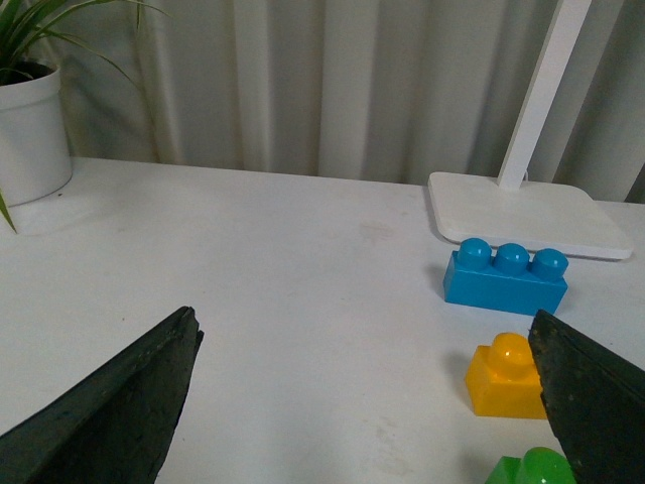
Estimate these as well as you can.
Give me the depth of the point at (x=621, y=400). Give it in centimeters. Approximately 7.2 cm
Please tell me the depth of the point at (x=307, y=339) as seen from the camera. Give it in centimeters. Approximately 32.7 cm
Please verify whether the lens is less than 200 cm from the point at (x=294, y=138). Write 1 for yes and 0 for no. 1
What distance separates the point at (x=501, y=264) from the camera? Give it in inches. Approximately 13.6 in
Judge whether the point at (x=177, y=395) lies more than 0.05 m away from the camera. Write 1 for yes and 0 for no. 1
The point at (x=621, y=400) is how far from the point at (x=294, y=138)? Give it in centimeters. Approximately 60.1 cm
